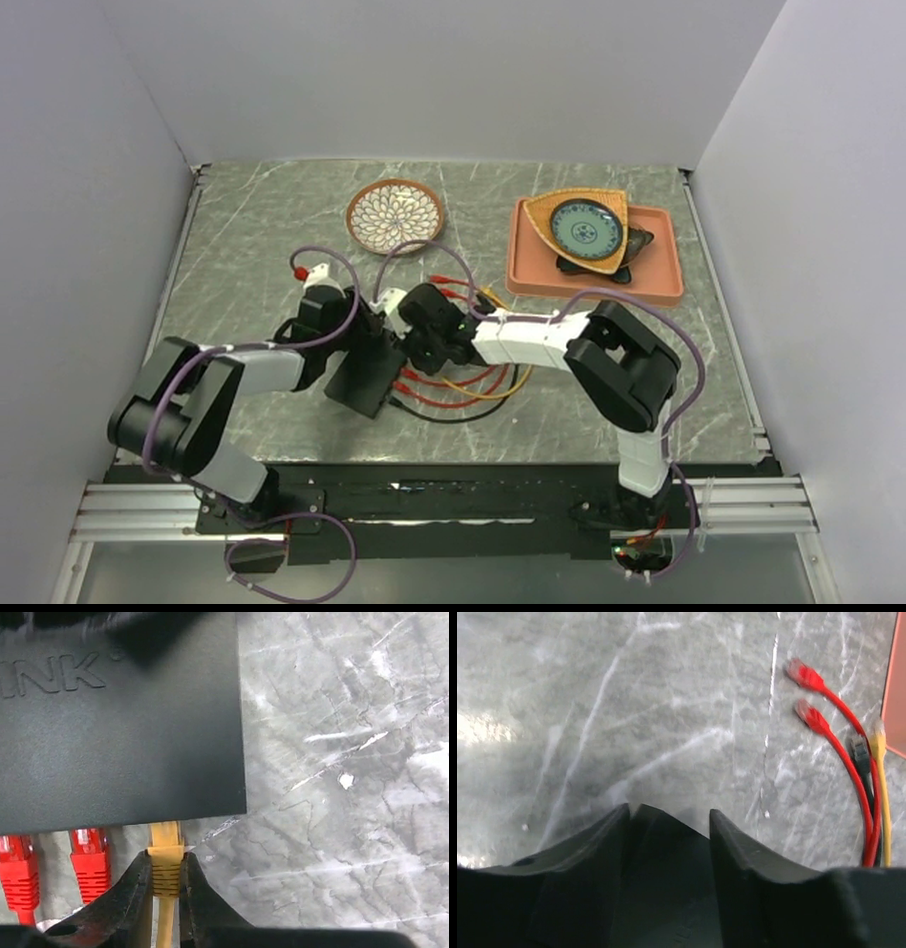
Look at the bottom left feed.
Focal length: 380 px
### How far is the switch located at [49, 731] from me, looking through this camera?
A. 25 centimeters
B. 11 centimeters
B. 11 centimeters

### What's the depth to the yellow plug located at [166, 843]?
A. 25 centimeters
B. 7 centimeters
C. 14 centimeters
C. 14 centimeters

### Determine whether the switch located at [49, 731] is positioned to the right of the gripper in the frame.
A. No
B. Yes
A. No

